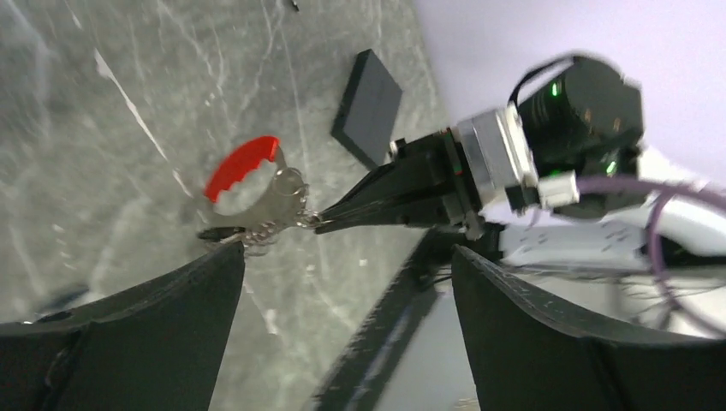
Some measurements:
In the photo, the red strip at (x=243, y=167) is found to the left of the gripper.
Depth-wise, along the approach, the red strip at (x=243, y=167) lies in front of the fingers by 19.3 cm.
